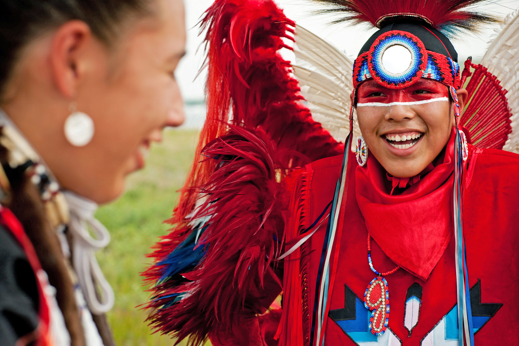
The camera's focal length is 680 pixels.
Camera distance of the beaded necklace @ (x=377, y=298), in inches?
Around 46.3 in.
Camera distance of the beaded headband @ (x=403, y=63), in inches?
Around 45.6 in.
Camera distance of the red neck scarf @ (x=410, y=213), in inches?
Around 45.6 in.
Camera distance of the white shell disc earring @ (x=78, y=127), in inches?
Around 29.6 in.
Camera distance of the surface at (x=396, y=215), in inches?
Around 46.0 in.
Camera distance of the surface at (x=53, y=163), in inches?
Around 29.8 in.
